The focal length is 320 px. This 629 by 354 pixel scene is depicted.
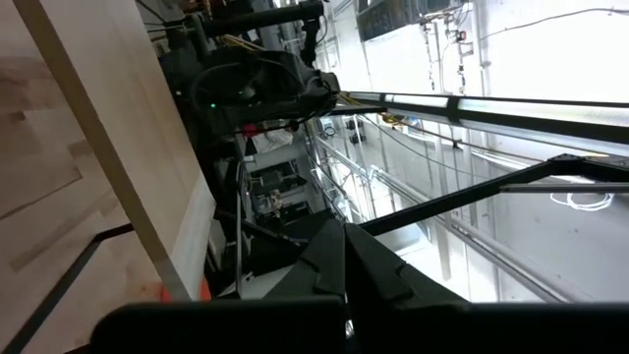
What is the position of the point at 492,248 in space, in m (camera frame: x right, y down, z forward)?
(1.658, 0.646, 2.982)

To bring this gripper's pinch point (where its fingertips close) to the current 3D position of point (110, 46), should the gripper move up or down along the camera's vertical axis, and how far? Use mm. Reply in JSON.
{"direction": "up", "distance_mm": 117}

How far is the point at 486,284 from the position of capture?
3.325 meters

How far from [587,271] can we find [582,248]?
16.7 cm

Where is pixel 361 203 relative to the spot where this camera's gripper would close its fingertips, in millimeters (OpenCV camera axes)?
(597, 302, 4295)

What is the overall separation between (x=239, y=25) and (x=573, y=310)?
1.141m

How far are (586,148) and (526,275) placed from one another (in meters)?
1.615

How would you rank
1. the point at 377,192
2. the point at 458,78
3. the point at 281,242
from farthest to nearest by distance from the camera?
the point at 377,192 > the point at 458,78 > the point at 281,242

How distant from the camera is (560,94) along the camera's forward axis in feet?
6.437

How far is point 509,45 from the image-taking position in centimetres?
220.9

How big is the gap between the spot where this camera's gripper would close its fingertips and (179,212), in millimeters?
203

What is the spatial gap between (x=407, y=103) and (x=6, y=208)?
2563mm

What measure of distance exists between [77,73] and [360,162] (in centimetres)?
417.2

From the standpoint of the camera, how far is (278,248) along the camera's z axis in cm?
82.8

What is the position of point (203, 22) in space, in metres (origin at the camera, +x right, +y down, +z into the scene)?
(-0.361, -0.502, 1.007)

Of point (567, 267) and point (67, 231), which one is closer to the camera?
point (67, 231)

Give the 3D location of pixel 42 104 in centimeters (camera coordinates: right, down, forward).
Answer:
(-32.0, -8.7, 36.7)

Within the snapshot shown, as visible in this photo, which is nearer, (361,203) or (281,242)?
(281,242)

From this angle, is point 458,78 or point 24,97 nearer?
point 24,97

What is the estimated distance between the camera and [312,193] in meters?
4.180

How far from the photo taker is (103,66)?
210 millimetres

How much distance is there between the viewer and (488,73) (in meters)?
2.432

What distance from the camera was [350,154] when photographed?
4328mm

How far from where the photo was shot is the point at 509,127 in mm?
1773

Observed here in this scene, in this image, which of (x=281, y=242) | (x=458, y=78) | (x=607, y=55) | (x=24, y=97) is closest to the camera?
(x=24, y=97)

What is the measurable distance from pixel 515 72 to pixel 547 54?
0.250 meters

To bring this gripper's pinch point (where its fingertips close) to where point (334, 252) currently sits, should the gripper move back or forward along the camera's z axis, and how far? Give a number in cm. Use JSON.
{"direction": "back", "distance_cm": 3.0}
